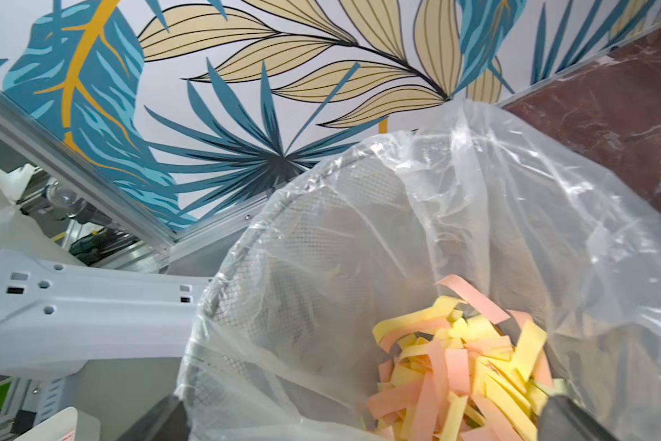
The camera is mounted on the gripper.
In the pointing direction, the distance still to close between the jaws and the plastic-lined bin at (215, 291) is 113 mm.
Compared with the fingertips, the plastic-lined bin at (215, 291) sits off to the side by 89 mm left.
